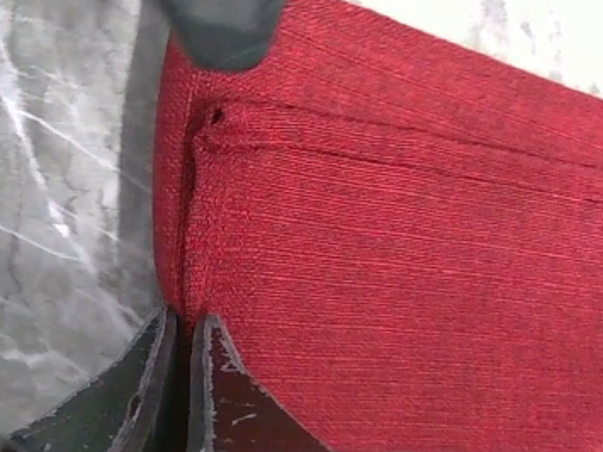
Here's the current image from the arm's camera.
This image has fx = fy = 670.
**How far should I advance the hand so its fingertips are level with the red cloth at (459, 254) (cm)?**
3.5 cm

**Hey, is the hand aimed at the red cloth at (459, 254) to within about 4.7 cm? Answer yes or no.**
No

